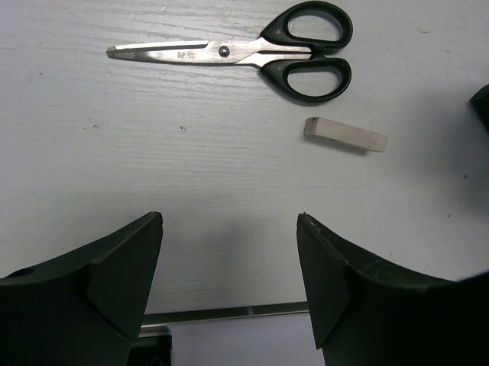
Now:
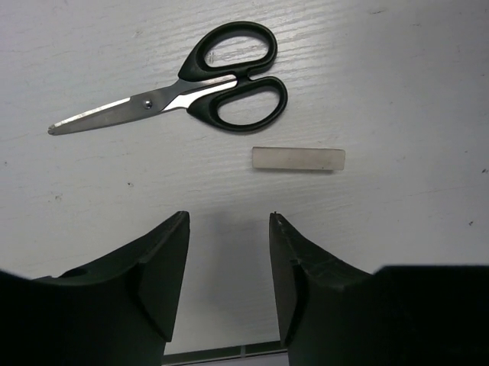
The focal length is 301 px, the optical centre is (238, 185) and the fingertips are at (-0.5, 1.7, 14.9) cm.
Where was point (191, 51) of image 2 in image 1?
[278, 15]
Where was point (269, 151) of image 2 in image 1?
[331, 123]
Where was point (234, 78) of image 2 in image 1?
[309, 51]
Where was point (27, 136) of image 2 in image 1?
[77, 51]
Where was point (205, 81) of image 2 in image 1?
[284, 47]
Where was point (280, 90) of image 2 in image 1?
[345, 73]
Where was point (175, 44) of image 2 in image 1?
[260, 5]
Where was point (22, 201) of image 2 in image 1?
[50, 122]
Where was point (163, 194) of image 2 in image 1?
[214, 146]
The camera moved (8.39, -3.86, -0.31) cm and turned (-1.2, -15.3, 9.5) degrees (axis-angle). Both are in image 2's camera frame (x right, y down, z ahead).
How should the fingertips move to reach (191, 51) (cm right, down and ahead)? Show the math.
Match in image 1: (278, 15)
Lens distortion: small
Corrected for the turn = (278, 15) rotated by (1.2, 15.3, -9.5) degrees = (333, -16)
Parallax in x = 333 − 191 = 142 px
Pixels from centre = 333 − 238 = 95 px
Depth = (focal length × move right − pixels from centre × move ahead) / parallax = (301 × 8.39 − 95 × (-0.31)) / 142 = (2525.39 − (-29.45)) / 142 = 2554.84 / 142 = 18.0 cm
Right of the camera = (x − centre x) × depth / focal length = (191 − 238) × 18.0 / 301 = -2.8 cm
Down from the camera = (y − centre y) × depth / focal length = (51 − 185) × 18.0 / 301 = -8.0 cm
From the fingertips = (right, down, depth) − fingertips = (-2.8, -8.0, 18.0) − (-0.5, 1.7, 14.9) = (-2.3, -9.7, 3.1) cm
Is that point where the fingertips would close? no
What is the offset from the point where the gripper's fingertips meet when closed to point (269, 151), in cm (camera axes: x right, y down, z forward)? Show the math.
Match in image 1: (331, 123)
Lens distortion: small
Corrected for the turn = (331, 123) rotated by (1.2, 15.3, -9.5) degrees = (415, 84)
Parallax in x = 415 − 269 = 146 px
Pixels from centre = 415 − 238 = 177 px
Depth = (focal length × move right − pixels from centre × move ahead) / parallax = (301 × 8.39 − 177 × (-0.31)) / 146 = (2525.39 − (-54.87)) / 146 = 2580.26 / 146 = 17.7 cm
Right of the camera = (x − centre x) × depth / focal length = (269 − 238) × 17.7 / 301 = 1.8 cm
Down from the camera = (y − centre y) × depth / focal length = (151 − 185) × 17.7 / 301 = -2.0 cm
From the fingertips = (right, down, depth) − fingertips = (1.8, -2.0, 17.7) − (-0.5, 1.7, 14.9) = (2.3, -3.7, 2.8) cm
Is that point where the fingertips would close? no
